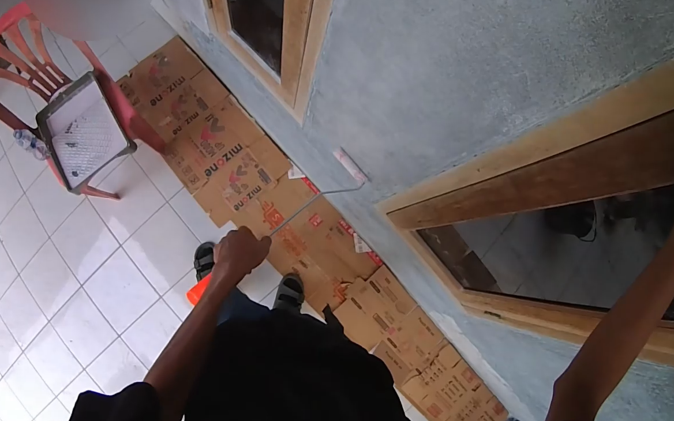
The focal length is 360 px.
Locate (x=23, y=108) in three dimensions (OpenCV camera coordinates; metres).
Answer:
(-1.707, -0.572, 1.318)

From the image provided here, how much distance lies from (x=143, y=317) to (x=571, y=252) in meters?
2.271

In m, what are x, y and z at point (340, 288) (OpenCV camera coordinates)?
(0.019, 0.341, 1.530)

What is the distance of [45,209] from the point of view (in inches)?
52.25

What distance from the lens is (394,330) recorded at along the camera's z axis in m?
1.554

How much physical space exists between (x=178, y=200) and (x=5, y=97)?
125.5 centimetres

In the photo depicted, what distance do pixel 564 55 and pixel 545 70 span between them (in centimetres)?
3.4

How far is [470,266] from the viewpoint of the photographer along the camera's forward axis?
1683 mm

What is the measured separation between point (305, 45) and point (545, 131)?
20.46 inches

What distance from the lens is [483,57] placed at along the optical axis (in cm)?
36.4

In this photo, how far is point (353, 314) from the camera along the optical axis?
5.012ft

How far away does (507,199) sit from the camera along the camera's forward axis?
52.2 cm

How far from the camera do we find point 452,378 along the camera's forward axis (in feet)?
5.144

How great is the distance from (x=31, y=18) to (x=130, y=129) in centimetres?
55.2

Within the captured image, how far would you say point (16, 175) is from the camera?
1.284 metres

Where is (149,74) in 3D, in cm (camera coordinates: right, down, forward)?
(-89.7, -66.7, 146.0)

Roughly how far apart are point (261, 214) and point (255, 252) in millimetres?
979

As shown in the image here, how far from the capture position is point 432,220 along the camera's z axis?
0.845 metres
